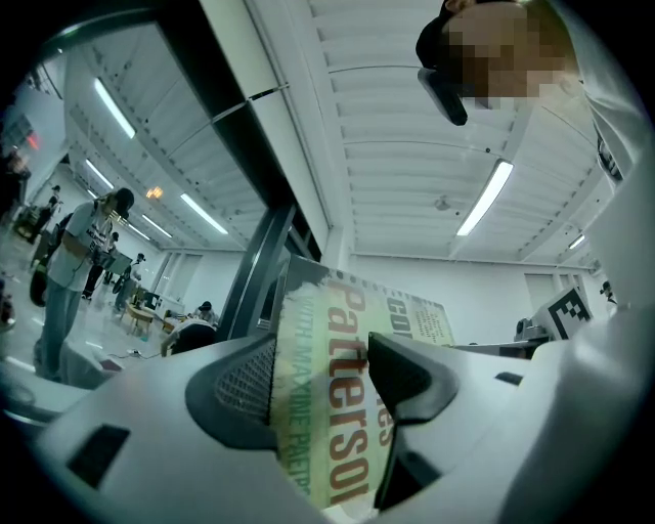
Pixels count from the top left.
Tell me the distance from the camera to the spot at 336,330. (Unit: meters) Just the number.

0.102

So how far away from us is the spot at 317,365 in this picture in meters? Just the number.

0.088

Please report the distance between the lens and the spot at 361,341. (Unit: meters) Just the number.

0.105

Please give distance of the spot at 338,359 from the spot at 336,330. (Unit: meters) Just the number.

0.021

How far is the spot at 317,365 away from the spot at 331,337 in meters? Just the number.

0.021

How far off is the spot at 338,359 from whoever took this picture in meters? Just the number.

0.095

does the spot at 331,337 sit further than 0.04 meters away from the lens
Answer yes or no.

Yes

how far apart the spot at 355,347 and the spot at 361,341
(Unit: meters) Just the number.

0.007

